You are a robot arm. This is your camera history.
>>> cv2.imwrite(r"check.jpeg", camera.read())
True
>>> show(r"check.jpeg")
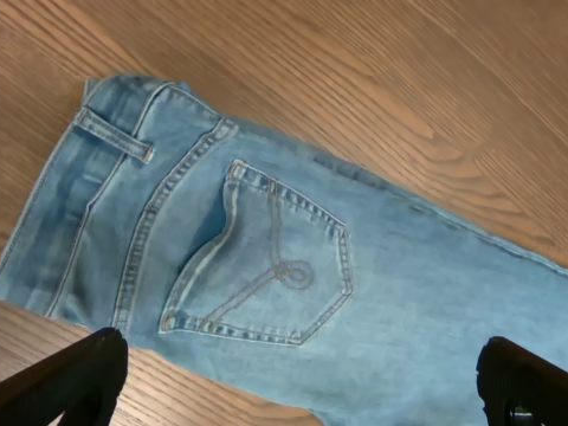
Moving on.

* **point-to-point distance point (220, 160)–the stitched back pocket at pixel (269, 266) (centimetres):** 10.2
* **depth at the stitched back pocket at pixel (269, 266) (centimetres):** 34.3
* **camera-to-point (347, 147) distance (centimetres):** 35.2
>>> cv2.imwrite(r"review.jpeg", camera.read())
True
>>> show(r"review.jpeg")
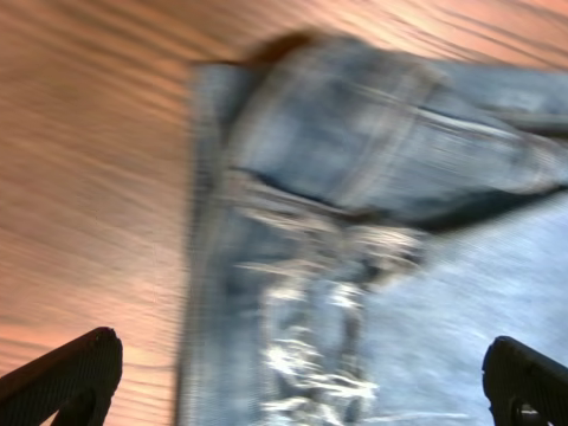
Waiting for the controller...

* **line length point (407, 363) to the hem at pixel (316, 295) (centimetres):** 8.1
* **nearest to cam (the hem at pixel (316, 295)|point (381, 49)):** point (381, 49)
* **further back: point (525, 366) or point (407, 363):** point (407, 363)
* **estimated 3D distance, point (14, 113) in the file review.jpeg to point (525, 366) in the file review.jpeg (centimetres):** 19.5
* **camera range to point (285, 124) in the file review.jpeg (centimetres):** 17.0
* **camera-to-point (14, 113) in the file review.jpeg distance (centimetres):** 16.2
